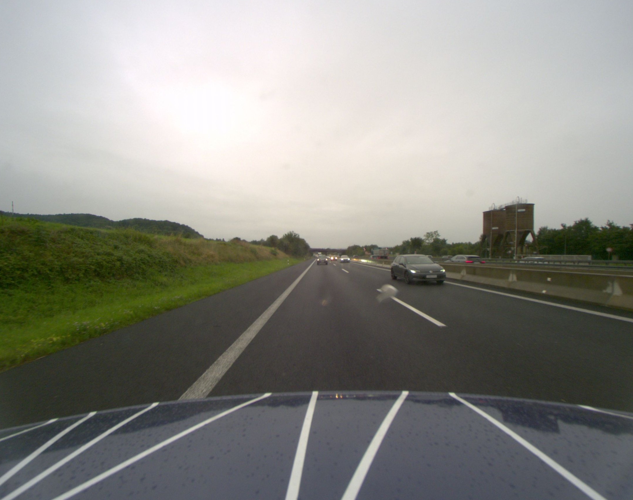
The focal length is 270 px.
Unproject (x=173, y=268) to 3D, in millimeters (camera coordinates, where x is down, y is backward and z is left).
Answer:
(1168, -16326, 8802)

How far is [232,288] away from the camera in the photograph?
14.0 metres

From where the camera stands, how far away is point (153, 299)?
34.6 ft

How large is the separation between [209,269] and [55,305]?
41.3ft

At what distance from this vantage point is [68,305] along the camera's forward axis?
8.29 metres

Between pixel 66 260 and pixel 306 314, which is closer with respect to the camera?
pixel 306 314

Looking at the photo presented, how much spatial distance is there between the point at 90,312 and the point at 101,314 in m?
0.84

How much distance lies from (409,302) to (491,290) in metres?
4.80

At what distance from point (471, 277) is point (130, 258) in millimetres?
16993

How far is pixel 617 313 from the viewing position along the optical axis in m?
6.47

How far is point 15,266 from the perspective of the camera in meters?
8.15

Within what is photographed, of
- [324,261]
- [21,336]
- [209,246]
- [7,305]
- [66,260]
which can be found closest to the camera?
[21,336]

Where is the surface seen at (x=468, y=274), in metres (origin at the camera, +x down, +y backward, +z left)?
(1.23, -13.41, -7.69)

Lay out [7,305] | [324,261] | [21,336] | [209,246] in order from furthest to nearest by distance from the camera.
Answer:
[324,261] → [209,246] → [7,305] → [21,336]

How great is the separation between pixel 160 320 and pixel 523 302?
10826mm

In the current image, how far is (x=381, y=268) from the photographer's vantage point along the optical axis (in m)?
28.3

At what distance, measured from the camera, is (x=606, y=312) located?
6649mm

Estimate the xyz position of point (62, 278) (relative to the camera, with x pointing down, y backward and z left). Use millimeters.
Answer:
(1003, -9428, 9044)

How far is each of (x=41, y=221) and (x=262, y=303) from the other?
15478 mm

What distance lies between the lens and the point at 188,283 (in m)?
15.2

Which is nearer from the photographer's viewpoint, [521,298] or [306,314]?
[306,314]

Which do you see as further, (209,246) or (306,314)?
(209,246)

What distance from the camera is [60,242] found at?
37.4 feet
